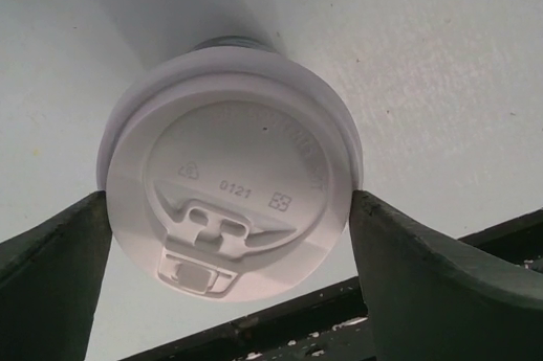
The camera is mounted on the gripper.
(1) Ignore everything else; how wide is the white lid seen at (231, 158)?
A. 8 cm
B. 17 cm
C. 36 cm
Solution: A
(2) Checking: how far is the white lid seen at (231, 158) from my camera right now?
A. 3 cm
B. 1 cm
C. 14 cm
D. 6 cm
Solution: C
